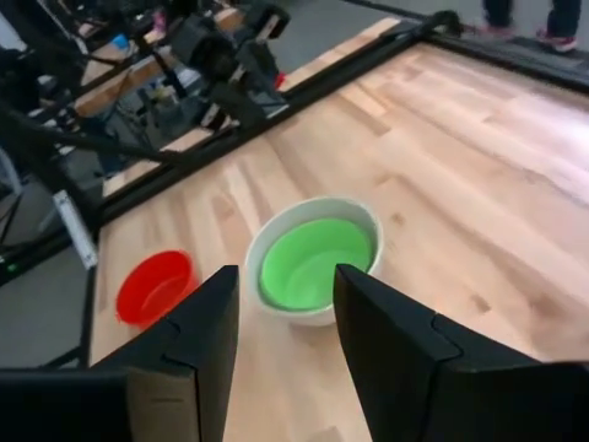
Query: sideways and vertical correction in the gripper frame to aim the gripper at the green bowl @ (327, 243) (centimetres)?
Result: Right 6.8 cm, down 12.8 cm
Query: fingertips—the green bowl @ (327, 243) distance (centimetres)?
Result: Roughly 35.1 cm
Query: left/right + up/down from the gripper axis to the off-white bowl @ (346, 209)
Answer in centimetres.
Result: Right 8.4 cm, down 8.3 cm
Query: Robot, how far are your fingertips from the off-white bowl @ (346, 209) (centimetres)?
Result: Roughly 32.9 cm
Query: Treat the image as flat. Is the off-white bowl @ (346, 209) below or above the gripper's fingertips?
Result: Above
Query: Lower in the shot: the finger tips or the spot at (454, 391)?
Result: The spot at (454, 391)
